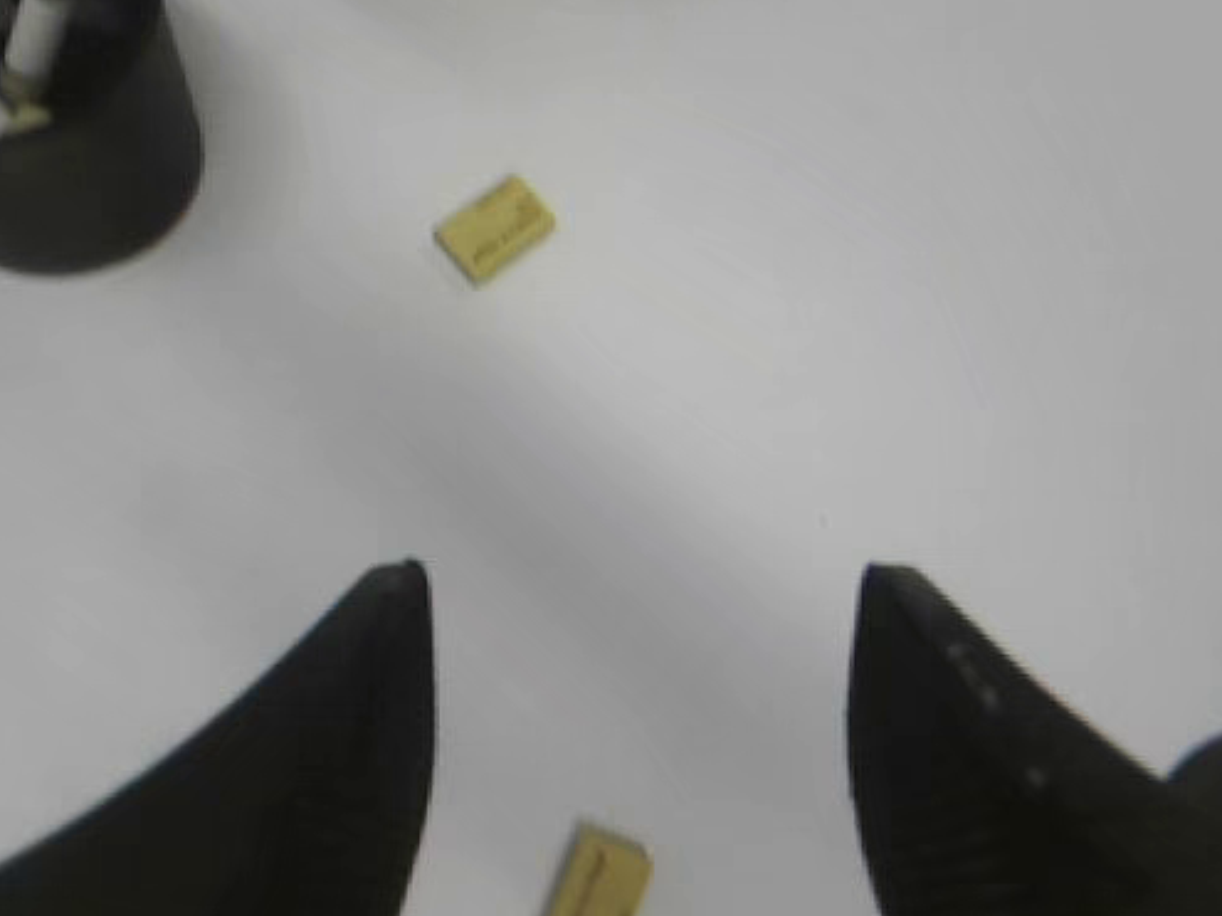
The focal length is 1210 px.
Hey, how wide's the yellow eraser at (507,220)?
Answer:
20 mm
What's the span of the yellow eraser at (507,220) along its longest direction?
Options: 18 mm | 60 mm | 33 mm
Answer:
33 mm
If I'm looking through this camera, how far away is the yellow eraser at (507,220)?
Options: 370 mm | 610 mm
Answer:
370 mm
